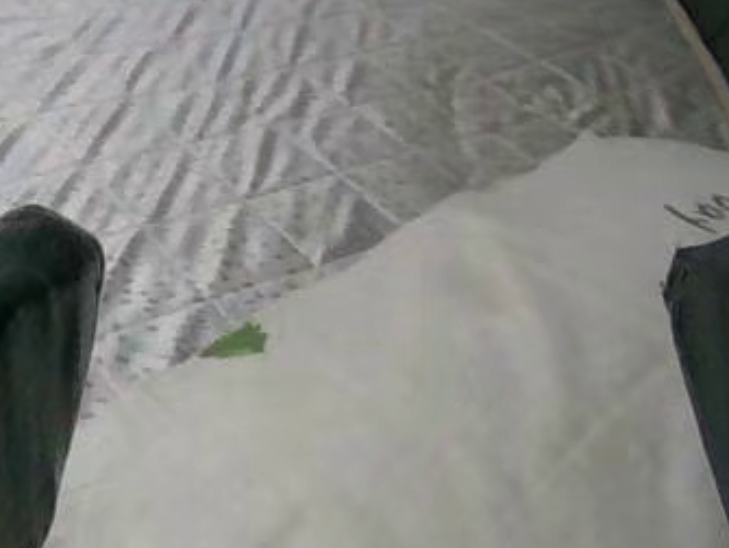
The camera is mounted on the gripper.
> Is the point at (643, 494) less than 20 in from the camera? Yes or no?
Yes.
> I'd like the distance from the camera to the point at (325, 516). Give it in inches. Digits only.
13.1
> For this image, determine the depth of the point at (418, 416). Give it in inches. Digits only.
14.4
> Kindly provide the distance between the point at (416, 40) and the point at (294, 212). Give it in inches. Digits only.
15.2
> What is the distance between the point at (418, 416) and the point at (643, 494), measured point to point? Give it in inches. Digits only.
3.5
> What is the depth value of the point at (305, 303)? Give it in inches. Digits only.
18.2
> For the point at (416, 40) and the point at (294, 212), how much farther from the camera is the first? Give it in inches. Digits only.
11.5
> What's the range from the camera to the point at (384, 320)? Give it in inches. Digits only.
16.7
